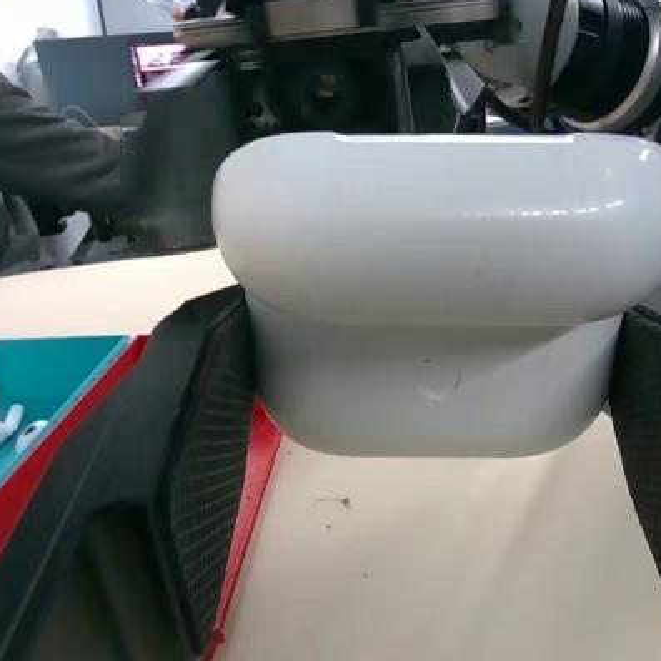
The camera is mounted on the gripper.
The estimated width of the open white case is 0.05m.
